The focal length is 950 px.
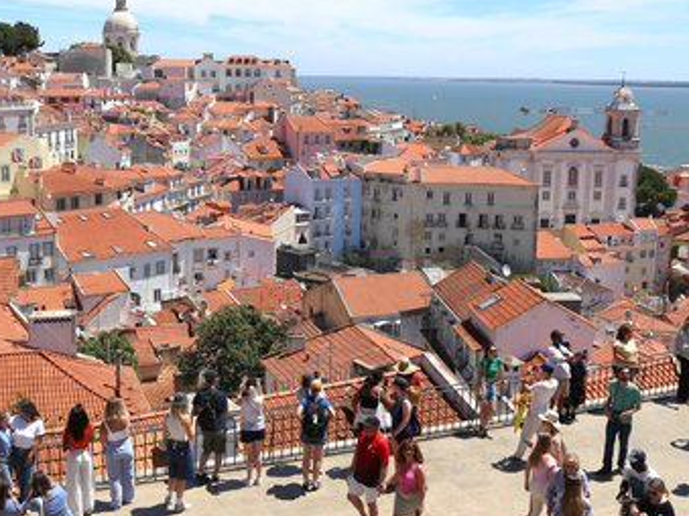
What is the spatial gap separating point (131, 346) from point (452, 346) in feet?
46.2

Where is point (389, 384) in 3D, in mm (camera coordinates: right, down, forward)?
(534, 1558, 11783)

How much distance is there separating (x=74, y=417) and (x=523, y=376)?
7.06 meters

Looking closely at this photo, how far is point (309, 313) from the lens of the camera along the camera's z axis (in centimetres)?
4449

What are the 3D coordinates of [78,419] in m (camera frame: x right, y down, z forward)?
(-2.79, 1.70, 9.78)

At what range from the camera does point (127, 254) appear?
55296mm

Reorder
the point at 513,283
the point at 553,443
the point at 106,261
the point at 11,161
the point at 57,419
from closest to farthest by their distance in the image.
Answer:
the point at 553,443 → the point at 57,419 → the point at 513,283 → the point at 106,261 → the point at 11,161

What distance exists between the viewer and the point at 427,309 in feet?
125

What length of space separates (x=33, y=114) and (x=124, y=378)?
58016mm

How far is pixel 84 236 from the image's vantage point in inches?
2190

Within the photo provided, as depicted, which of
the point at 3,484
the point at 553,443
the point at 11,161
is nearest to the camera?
the point at 3,484

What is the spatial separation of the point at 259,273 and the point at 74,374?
157 ft

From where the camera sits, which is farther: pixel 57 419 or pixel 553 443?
pixel 57 419

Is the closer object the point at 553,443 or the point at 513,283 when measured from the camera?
the point at 553,443

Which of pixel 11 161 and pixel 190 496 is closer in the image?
pixel 190 496

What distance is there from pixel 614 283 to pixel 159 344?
49.3m

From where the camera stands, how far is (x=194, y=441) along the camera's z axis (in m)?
11.0

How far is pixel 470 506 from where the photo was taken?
1084 cm

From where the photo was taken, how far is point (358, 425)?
10.7 meters

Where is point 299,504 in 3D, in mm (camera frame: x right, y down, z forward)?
(-508, 2746, 10614)

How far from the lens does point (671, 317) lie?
62.2 meters

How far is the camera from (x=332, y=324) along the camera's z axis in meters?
41.3

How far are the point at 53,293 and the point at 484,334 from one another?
83.4ft
